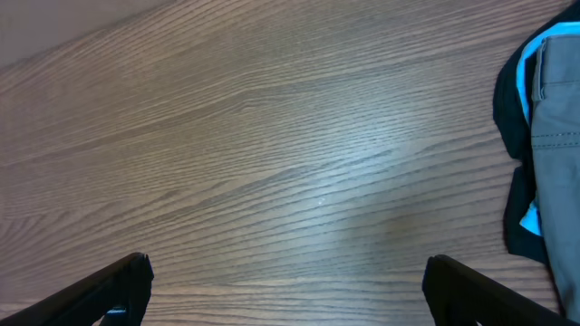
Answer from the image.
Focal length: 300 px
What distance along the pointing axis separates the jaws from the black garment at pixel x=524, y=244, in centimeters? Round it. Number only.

13

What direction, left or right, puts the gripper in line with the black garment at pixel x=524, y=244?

right

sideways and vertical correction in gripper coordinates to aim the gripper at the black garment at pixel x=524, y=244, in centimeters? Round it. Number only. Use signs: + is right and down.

[21, 10]

